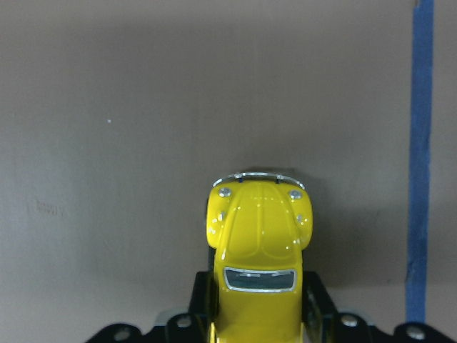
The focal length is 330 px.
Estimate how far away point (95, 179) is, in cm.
16.7
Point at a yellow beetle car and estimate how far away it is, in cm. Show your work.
Position in the image: (259, 214)
Endpoints: (214, 257), (301, 257)
Span in pixels = 301 - 214 = 87 px
Actual span ~ 3.6 cm
Depth = focal length * actual span / span in pixels = 330 * 3.6 / 87 = 13.7 cm
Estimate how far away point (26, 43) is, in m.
0.163
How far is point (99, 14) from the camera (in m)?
0.161
